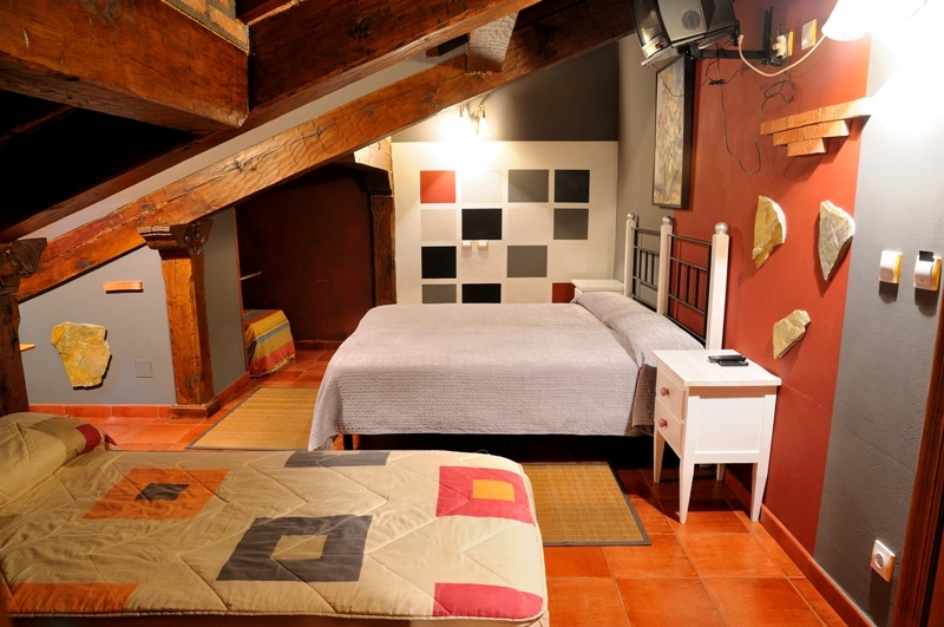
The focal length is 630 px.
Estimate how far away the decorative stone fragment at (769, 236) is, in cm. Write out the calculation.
Edges: (764, 195), (758, 268)
Actual span ≈ 29.6 cm
Span in pixels = √((764 - 758)² + (268 - 195)²) = 73 px
Distance = focal length · actual span / span in pixels = 630 · 29.6 / 73 = 255.5 cm
